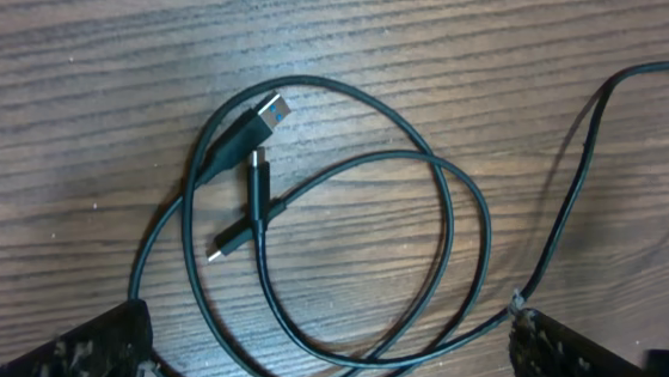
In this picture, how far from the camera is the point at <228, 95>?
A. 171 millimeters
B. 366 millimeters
A.

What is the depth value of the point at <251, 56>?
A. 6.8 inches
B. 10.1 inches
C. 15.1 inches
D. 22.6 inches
A.

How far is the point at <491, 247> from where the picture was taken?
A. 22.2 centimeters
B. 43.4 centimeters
A.

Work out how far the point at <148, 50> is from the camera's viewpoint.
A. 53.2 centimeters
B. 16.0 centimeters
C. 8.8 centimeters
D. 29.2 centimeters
B.

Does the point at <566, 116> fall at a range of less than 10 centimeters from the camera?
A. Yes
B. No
B.

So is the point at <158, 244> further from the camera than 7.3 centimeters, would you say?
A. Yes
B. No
A.

